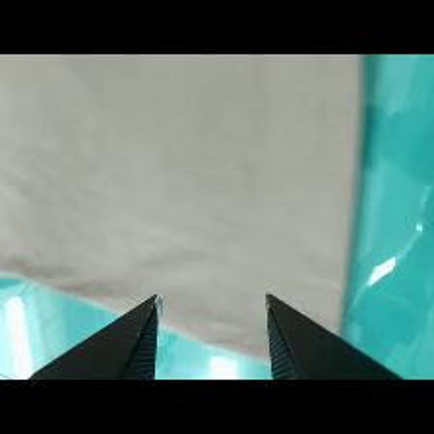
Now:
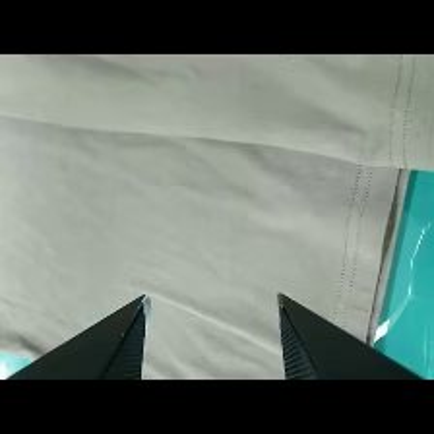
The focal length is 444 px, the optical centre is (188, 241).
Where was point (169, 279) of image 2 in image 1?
[144, 245]
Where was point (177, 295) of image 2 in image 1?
[153, 260]
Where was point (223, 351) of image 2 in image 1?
[200, 314]
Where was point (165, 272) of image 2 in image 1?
[140, 238]
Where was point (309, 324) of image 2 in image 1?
on the gripper
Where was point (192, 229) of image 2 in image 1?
[163, 195]
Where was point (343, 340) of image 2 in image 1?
on the gripper
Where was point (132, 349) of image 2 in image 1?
on the gripper
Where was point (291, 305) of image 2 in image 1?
on the gripper
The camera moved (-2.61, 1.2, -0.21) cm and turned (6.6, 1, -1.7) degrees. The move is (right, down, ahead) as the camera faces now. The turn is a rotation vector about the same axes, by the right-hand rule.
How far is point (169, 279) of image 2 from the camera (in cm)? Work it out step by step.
Match in image 1: (144, 245)
Lens distortion: small
With the camera's turn undone = (144, 245) rotated by (-6.6, -1, 1.7) degrees = (135, 295)
Shift in x = 135 − 169 = -34 px
Pixels from centre = 135 − 188 = -53 px
Depth = (focal length × move right − pixels from centre × move ahead) / shift = (444 × (-2.61) − (-53) × (-0.21)) / (-34) = (-1158.84 − 11.13) / (-34) = -1169.97 / (-34) = 34.4 cm
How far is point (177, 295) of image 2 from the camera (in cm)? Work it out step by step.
Match in image 1: (153, 260)
Lens distortion: small
With the camera's turn undone = (153, 260) rotated by (-6.6, -1, 1.7) degrees = (143, 311)
Shift in x = 143 − 177 = -34 px
Pixels from centre = 143 − 188 = -45 px
Depth = (focal length × move right − pixels from centre × move ahead) / shift = (444 × (-2.61) − (-45) × (-0.21)) / (-34) = (-1158.84 − 9.45) / (-34) = -1168.29 / (-34) = 34.4 cm
